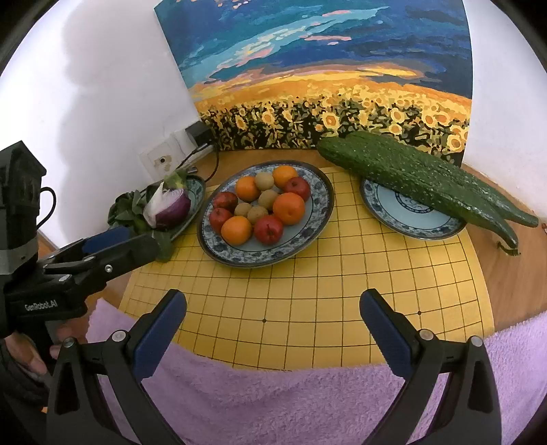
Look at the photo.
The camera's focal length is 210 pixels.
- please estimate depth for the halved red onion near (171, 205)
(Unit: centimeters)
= 26
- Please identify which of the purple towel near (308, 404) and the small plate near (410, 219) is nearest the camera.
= purple towel
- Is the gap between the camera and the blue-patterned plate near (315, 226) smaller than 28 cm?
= yes
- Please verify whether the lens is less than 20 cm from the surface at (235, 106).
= no
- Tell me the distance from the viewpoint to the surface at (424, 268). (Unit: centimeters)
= 17
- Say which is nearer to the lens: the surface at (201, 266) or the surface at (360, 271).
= surface at (360, 271)
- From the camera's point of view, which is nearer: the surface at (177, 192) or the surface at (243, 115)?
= surface at (177, 192)
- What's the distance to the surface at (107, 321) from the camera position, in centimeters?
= 22
